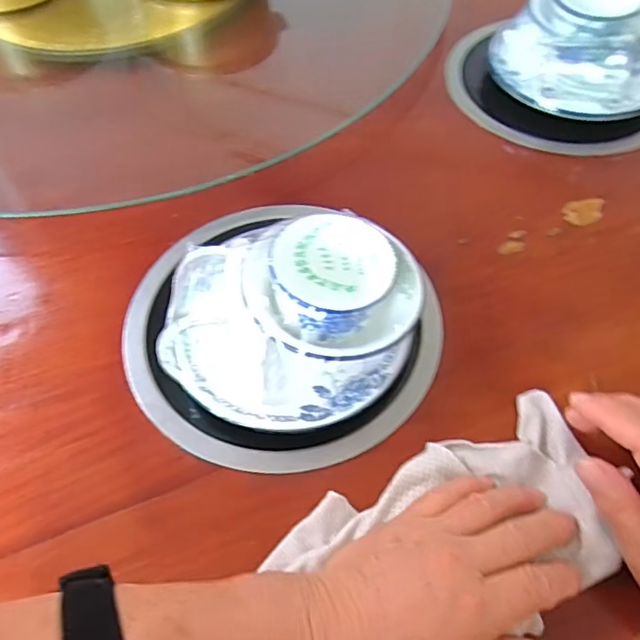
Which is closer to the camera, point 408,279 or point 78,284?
point 408,279

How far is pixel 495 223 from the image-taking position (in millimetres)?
431

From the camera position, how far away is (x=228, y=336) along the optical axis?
34.1 cm

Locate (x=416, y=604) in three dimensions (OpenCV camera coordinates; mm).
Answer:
(42, 125, 240)

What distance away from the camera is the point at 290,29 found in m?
0.676

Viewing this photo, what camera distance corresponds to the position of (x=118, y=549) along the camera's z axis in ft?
1.005

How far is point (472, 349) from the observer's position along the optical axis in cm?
37.2

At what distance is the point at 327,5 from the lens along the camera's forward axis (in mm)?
656

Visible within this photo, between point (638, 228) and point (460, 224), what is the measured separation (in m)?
0.136

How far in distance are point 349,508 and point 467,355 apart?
0.130 meters

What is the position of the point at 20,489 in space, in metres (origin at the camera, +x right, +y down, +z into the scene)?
(-0.180, 0.102, 0.328)

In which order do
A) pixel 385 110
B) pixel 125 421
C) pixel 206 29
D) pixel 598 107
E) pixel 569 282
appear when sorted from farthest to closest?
1. pixel 206 29
2. pixel 385 110
3. pixel 598 107
4. pixel 569 282
5. pixel 125 421

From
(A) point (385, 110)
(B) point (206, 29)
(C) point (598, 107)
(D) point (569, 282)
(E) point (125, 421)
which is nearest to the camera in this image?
(E) point (125, 421)

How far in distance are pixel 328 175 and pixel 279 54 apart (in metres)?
0.288

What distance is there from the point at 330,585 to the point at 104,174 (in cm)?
57.3

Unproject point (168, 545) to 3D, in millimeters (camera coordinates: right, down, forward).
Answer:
(-85, 126, 307)

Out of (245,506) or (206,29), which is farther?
(206,29)

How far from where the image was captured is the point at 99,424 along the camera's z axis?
0.351 m

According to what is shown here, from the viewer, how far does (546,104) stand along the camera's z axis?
48.0 centimetres

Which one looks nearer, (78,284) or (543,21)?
(78,284)

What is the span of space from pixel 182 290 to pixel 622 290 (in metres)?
0.308

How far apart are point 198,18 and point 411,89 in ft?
0.842

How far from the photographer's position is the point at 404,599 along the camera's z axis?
0.796 ft
